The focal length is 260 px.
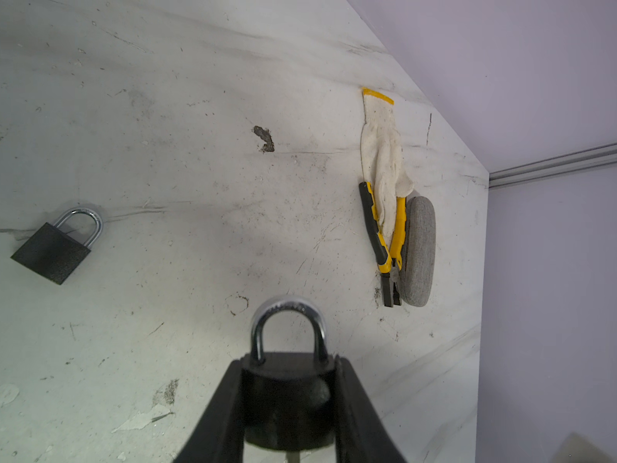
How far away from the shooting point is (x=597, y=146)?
57.5 centimetres

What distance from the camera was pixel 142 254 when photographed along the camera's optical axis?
0.680 feet

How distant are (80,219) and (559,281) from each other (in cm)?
79.2

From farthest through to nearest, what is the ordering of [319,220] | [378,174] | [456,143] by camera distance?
[456,143]
[378,174]
[319,220]

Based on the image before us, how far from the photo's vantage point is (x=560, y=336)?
1.791 feet

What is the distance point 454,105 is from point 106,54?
588 mm

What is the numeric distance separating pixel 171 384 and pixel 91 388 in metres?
0.06

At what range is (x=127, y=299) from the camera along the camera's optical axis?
0.20 metres

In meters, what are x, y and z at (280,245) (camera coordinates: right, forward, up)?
(-0.032, 0.291, -0.015)

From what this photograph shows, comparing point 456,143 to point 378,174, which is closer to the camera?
point 378,174

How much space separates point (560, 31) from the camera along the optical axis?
1.322 feet

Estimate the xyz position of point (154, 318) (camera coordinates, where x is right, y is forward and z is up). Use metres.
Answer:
(-0.129, 0.209, -0.067)

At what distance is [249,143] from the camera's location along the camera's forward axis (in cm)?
27.7

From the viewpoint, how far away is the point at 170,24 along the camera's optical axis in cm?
23.6

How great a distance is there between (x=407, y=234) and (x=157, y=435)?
37.5 centimetres

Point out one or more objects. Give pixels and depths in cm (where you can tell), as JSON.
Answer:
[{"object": "shackle", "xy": [289, 316]}, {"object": "table", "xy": [167, 100], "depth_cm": 22.8}]

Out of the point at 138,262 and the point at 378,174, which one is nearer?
the point at 138,262

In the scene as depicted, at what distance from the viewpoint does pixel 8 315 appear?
0.518ft
